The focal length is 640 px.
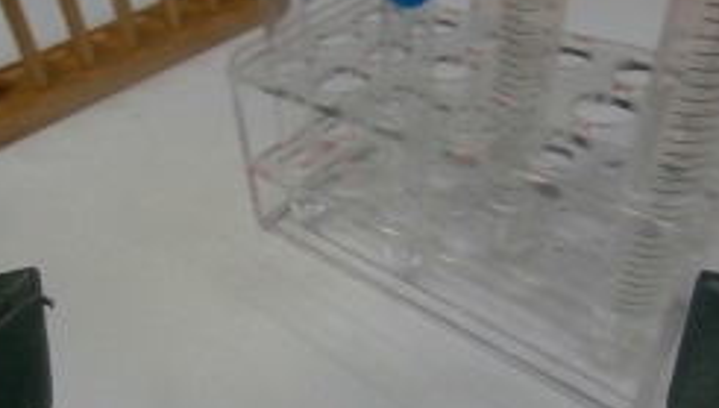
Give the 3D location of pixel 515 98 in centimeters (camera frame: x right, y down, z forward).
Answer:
(4.3, -2.9, 18.9)

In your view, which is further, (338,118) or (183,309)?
(183,309)

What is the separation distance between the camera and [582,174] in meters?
0.157

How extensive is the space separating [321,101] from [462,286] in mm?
80

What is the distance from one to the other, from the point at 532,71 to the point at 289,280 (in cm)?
10.9

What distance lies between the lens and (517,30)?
7.05 inches

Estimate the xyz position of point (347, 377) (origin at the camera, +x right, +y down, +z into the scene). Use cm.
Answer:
(-0.4, 5.5, 19.8)

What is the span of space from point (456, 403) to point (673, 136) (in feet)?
0.312

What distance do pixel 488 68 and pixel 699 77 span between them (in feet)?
0.260

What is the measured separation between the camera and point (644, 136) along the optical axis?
14.4 centimetres

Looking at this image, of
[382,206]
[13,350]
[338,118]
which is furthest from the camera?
[382,206]

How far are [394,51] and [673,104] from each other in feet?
0.339

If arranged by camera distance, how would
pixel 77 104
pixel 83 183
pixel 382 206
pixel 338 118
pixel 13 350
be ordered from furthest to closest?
pixel 77 104, pixel 83 183, pixel 382 206, pixel 338 118, pixel 13 350

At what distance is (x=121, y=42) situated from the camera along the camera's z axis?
0.389 meters

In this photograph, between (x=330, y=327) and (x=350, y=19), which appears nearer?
(x=330, y=327)

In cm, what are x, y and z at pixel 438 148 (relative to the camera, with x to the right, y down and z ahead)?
(2.1, -1.5, 17.6)

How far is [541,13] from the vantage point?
17.3 centimetres

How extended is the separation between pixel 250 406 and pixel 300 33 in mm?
122

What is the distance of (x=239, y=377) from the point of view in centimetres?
19.9

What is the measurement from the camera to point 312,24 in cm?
23.6

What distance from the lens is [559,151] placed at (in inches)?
6.54

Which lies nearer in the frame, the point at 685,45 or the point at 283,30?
the point at 685,45

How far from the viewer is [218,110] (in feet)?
1.130
